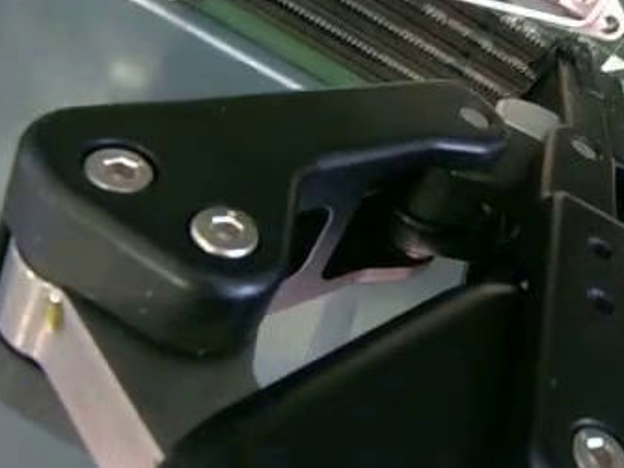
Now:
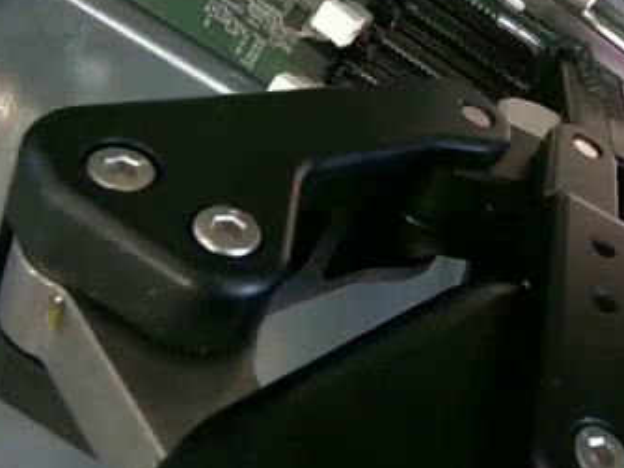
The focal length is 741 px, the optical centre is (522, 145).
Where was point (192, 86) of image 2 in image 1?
out of view
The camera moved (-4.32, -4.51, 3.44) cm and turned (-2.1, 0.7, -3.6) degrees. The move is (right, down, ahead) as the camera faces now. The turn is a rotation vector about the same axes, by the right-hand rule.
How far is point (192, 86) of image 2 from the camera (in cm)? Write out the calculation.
Same point in image 1: out of view, so can't triangulate
Estimated depth ≈ 16.3 cm
